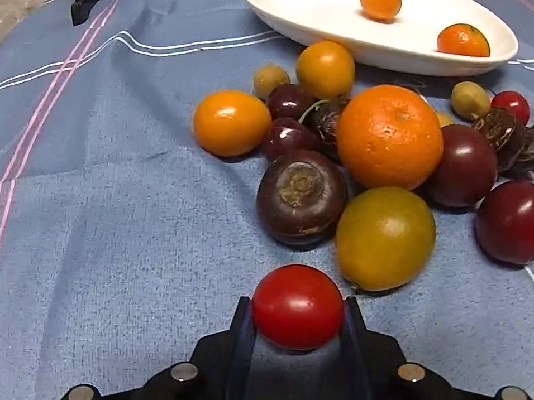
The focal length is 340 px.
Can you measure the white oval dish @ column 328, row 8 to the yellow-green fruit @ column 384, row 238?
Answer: 0.275 m
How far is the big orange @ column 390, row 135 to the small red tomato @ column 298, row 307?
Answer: 0.070 m
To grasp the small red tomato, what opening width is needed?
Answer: 0.030 m
